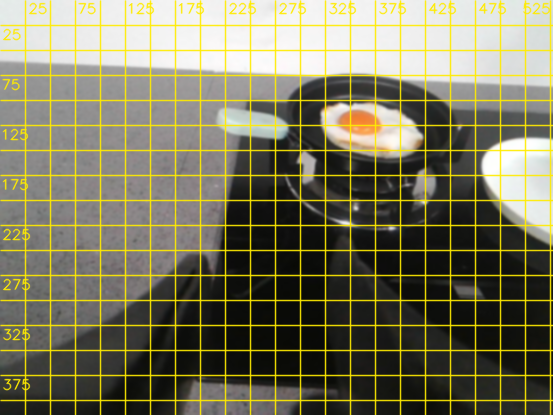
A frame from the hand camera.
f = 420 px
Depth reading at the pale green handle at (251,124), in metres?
~0.341 metres
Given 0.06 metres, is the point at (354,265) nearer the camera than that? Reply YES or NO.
NO
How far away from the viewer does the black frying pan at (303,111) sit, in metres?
~0.441 metres
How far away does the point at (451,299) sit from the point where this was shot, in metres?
~0.351 metres
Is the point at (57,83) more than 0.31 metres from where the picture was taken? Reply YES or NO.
YES
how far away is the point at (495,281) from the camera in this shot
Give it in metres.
~0.365 metres
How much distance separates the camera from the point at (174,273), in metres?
~0.106 metres
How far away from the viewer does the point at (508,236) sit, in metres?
~0.409 metres
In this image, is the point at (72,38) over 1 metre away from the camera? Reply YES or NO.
NO
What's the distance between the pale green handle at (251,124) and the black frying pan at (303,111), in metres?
~0.115 metres
